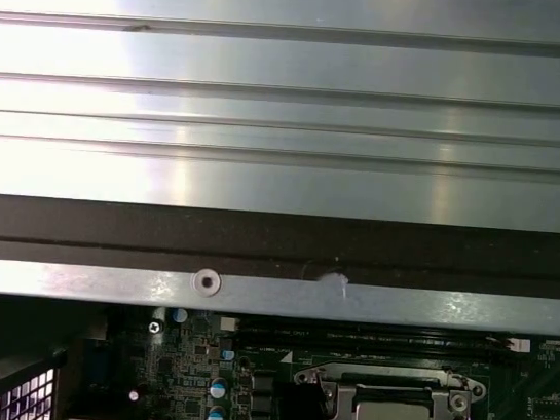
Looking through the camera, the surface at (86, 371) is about 20.2 cm away.
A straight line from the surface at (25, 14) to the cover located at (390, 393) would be 31.7 cm long.
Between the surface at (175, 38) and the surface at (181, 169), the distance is 8.4 cm.
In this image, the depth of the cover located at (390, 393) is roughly 21.1 cm.
